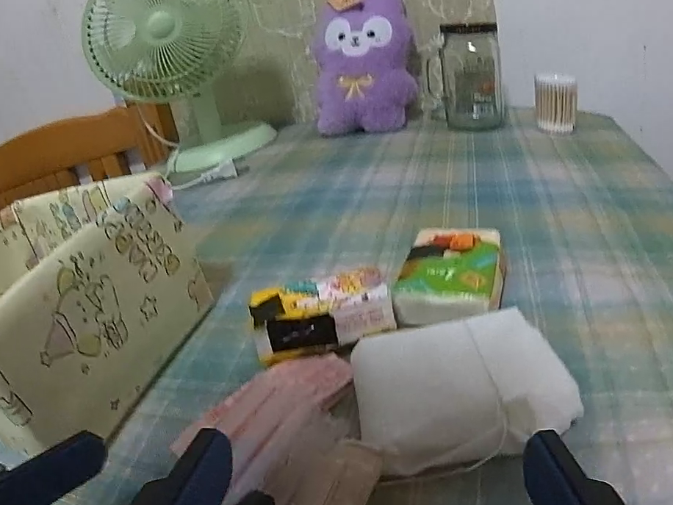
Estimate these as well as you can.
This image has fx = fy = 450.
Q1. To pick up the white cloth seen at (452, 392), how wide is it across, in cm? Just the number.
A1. 8.8

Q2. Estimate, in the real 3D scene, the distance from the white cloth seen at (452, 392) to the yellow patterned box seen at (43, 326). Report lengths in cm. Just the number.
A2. 18.0

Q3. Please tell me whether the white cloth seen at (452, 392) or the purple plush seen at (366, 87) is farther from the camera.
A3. purple plush

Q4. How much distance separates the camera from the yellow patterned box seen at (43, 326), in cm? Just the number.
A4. 16.1

